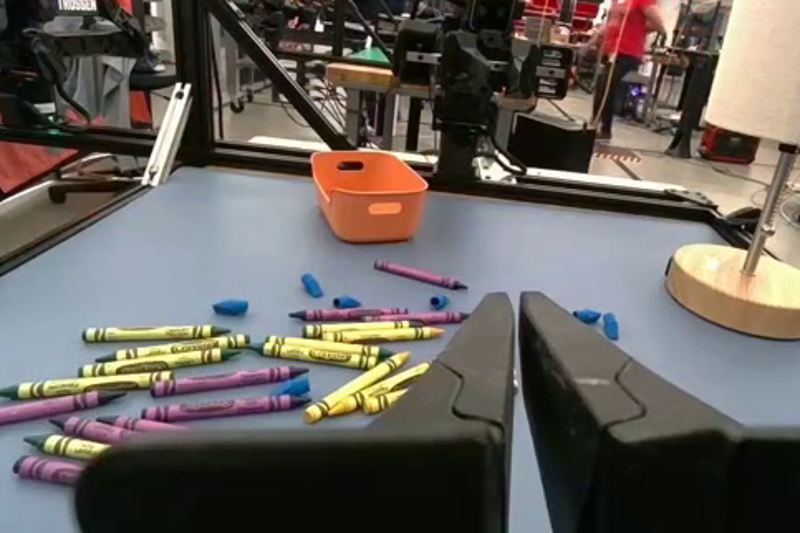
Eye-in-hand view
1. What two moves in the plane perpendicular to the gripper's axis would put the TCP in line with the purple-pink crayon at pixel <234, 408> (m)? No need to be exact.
Move the gripper 0.14 meters left and 0.15 meters down.
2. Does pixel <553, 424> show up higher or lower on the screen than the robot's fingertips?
In the picture, pixel <553, 424> appears lower than the robot's fingertips.
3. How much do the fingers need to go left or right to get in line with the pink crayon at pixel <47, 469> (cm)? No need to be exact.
Should be 21 centimeters left.
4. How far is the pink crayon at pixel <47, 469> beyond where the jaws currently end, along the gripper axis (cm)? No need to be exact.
Approximately 10 centimeters.
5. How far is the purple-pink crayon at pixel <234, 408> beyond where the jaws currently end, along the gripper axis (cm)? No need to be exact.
16 centimeters forward.
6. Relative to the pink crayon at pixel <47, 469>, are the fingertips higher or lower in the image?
The fingertips are higher in the image.
